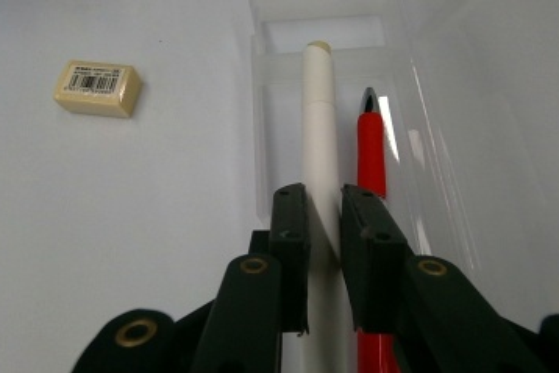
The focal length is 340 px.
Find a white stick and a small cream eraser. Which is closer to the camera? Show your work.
White stick: pixel (328, 280), depth ≈ 8.8 cm
Small cream eraser: pixel (99, 86), depth ≈ 15.4 cm
Compare the depths: 8.8 < 15.4
Answer: white stick
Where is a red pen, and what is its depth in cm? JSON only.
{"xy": [370, 170], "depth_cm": 13.5}
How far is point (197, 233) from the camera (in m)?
0.141
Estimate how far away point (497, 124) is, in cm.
15.3
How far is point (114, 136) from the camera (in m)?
0.158
